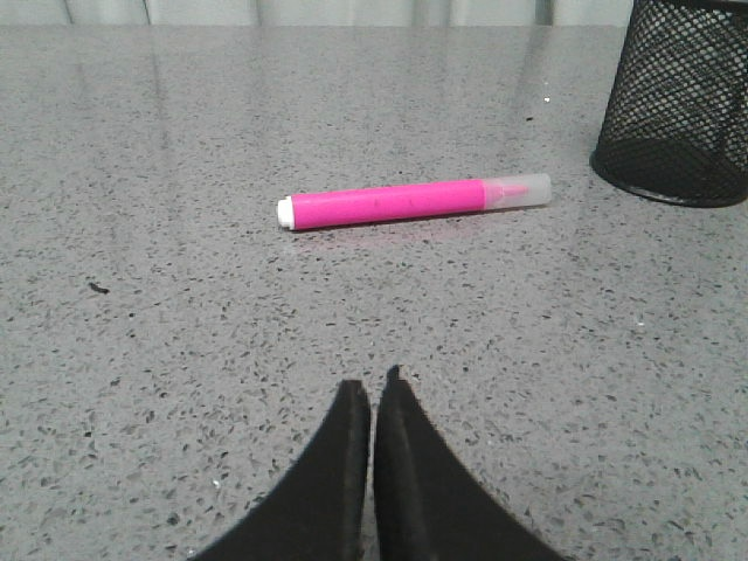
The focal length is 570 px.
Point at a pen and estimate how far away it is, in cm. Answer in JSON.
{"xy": [409, 201], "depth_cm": 26.5}
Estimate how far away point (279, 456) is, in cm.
16.3
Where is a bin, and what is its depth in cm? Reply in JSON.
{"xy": [681, 99], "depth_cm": 26.2}
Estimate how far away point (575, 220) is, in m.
0.276
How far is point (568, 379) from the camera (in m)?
0.191
